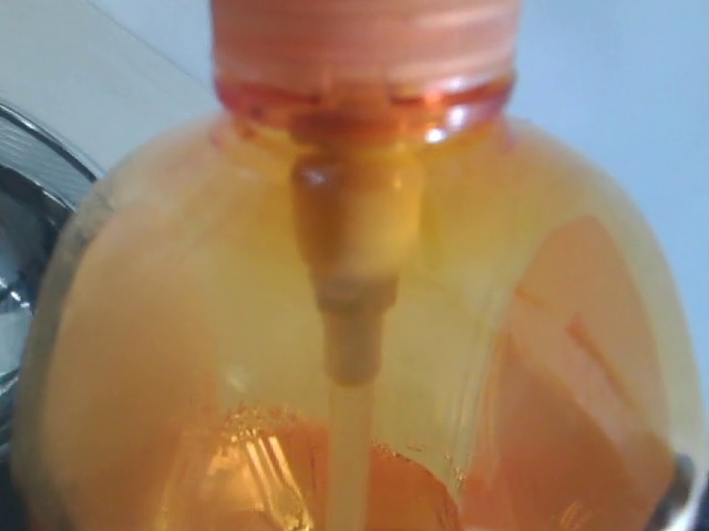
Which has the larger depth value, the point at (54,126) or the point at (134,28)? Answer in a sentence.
Measured from the camera, the farther of the point at (54,126) and the point at (134,28) is the point at (134,28).
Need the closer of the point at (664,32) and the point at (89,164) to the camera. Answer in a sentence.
Between the point at (89,164) and the point at (664,32), the nearer to the camera turns out to be the point at (89,164).
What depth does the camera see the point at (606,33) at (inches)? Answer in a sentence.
Relative to the camera, the point at (606,33) sits at a depth of 16.1 inches.
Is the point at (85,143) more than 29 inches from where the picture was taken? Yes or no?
No
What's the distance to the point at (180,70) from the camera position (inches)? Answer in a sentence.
Relative to the camera, the point at (180,70) sits at a depth of 20.3 inches.
